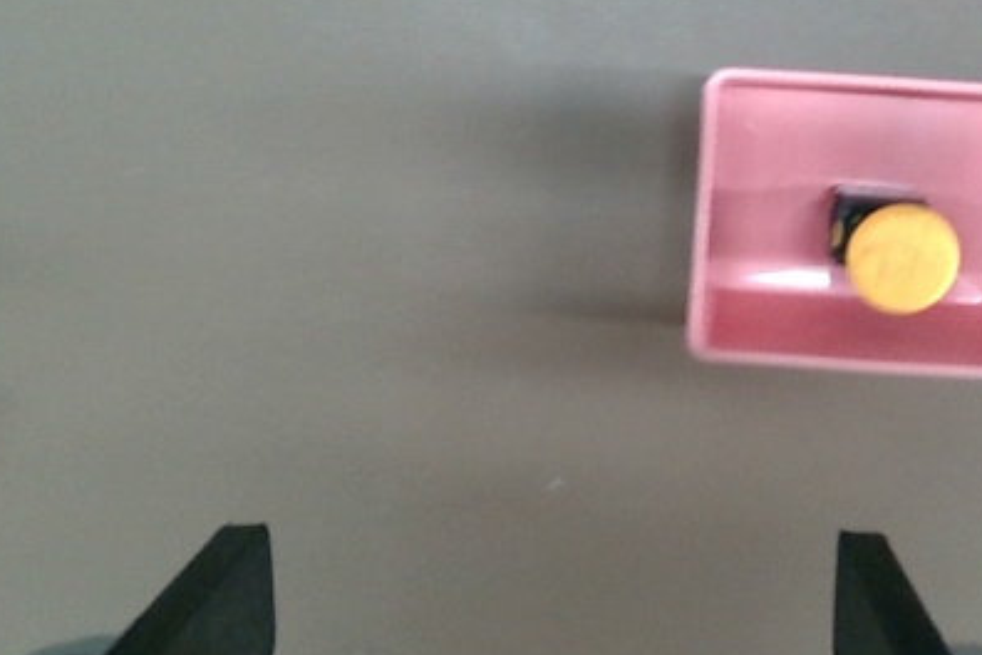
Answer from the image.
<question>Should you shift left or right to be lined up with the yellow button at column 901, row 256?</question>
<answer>right</answer>
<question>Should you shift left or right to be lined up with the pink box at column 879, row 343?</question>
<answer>right</answer>
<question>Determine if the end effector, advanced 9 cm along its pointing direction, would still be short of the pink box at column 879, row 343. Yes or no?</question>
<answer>Yes</answer>
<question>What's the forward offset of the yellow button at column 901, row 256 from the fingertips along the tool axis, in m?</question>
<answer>0.177</answer>
